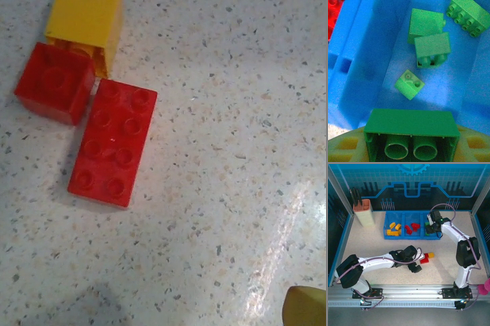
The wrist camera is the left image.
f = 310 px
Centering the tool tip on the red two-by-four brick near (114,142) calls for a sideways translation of 11 millimetres to the left.
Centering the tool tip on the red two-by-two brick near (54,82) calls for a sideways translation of 43 millimetres to the left.
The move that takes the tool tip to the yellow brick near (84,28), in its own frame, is 27 millimetres to the left, 75 millimetres up and 106 millimetres forward.
